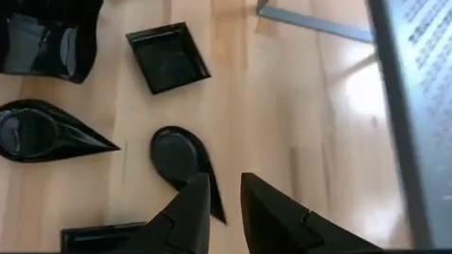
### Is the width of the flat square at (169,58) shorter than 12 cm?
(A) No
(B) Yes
B

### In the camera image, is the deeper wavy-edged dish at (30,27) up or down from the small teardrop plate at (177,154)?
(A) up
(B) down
A

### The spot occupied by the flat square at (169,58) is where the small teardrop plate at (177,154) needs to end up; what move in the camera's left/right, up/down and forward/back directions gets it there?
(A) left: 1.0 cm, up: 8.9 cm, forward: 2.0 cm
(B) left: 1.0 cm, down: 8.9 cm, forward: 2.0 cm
A

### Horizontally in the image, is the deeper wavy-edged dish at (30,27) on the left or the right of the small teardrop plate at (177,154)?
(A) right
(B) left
B

